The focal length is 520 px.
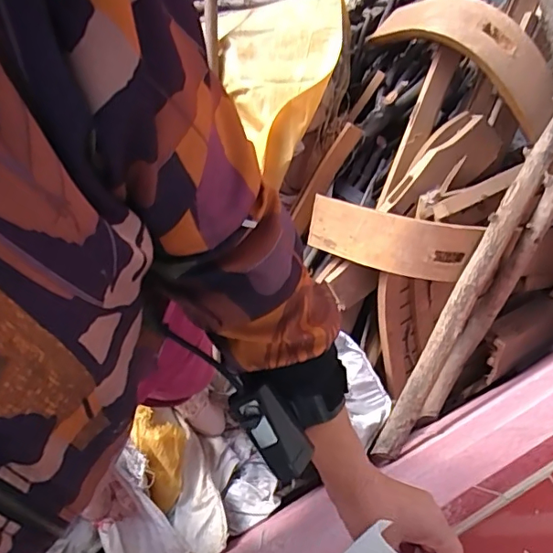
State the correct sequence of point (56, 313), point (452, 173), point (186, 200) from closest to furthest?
point (56, 313), point (186, 200), point (452, 173)

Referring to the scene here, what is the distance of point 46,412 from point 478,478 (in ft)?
1.671

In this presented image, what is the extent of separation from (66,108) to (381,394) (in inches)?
40.53

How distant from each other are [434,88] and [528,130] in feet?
0.755

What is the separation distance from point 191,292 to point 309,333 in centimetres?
8.8

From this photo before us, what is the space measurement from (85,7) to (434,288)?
1040 mm

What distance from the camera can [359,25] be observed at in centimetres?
133.5

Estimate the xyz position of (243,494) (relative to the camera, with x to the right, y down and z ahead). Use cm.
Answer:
(-7.9, 53.0, 126.0)

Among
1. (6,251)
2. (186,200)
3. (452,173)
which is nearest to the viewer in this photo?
(6,251)

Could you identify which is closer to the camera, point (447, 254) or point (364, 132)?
point (447, 254)

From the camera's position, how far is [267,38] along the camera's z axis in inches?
44.46

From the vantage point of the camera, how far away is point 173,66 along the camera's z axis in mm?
244

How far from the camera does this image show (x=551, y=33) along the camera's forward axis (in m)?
0.994

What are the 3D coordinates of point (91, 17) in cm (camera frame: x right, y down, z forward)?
(-6.6, -9.3, 18.8)

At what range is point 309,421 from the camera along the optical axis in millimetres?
395

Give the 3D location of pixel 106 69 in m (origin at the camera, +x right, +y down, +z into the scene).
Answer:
(-0.064, -0.078, 0.198)

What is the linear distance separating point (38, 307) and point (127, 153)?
0.249 feet

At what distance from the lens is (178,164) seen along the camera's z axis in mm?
265

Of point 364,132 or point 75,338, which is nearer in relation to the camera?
point 75,338

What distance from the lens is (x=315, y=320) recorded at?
382mm

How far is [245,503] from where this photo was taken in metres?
1.250

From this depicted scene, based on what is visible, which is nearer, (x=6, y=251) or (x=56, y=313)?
(x=6, y=251)

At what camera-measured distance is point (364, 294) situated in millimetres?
1128
